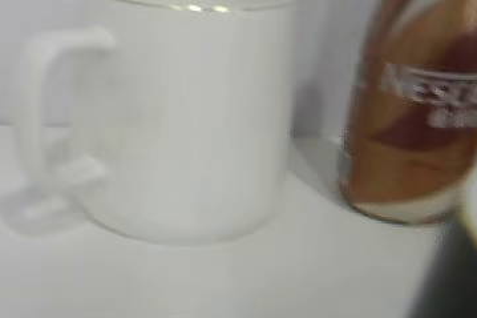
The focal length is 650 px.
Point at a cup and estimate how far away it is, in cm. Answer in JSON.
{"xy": [182, 53], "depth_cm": 21.5}
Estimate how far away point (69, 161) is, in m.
0.241
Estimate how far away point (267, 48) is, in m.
0.229
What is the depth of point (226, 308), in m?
0.215
